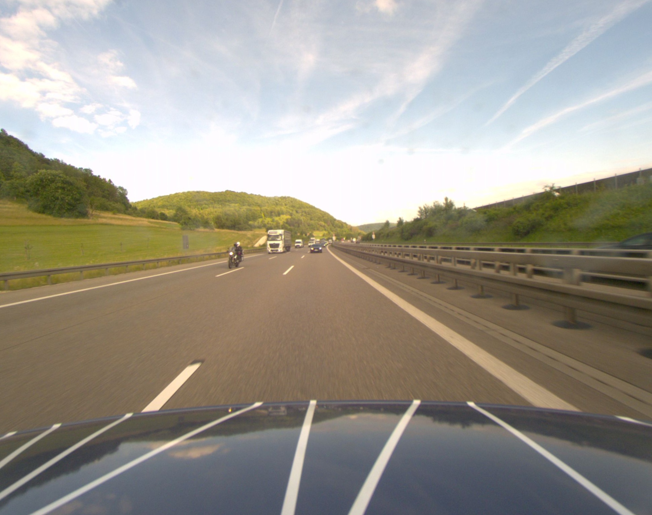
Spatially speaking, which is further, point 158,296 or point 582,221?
point 582,221

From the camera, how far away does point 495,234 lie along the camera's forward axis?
47682mm

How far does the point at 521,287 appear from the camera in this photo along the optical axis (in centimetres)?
953

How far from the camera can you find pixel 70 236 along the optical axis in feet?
238

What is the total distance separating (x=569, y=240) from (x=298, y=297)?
3484 cm

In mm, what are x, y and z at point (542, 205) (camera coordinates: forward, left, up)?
(42803, -29262, 7123)

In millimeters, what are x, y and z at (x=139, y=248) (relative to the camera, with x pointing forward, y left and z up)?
(68215, 42886, 2093)

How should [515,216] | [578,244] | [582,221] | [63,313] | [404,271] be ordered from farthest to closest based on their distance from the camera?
[515,216], [582,221], [578,244], [404,271], [63,313]

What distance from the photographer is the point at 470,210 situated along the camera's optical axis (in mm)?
67992

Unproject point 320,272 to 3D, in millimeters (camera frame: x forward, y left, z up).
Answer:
(16907, 345, -811)

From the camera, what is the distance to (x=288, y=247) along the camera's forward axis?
5940cm

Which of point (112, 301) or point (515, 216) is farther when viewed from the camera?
point (515, 216)

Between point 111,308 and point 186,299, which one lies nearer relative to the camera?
point 111,308

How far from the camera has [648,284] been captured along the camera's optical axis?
3.61 m

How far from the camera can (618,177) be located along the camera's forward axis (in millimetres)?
36475

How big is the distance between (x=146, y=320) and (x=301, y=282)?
670cm

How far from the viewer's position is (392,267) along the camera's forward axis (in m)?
15.9

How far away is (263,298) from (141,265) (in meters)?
20.2

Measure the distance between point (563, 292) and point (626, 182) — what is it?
40982mm

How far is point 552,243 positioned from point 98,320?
35.4 m

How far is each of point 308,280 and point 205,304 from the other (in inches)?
221

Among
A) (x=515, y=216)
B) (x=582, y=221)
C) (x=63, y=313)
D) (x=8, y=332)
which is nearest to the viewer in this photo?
(x=8, y=332)

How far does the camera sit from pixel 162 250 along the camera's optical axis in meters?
70.0
